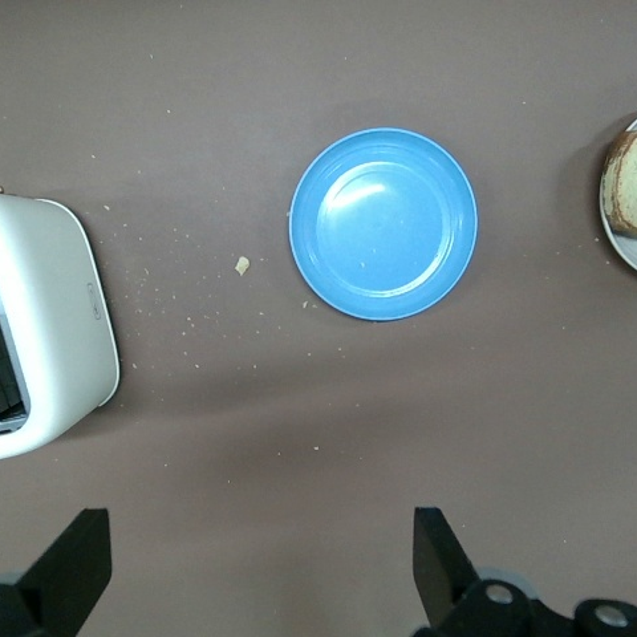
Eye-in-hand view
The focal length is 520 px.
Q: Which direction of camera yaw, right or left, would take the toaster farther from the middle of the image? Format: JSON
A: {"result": "right"}
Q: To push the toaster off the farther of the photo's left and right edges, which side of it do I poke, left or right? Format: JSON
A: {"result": "left"}
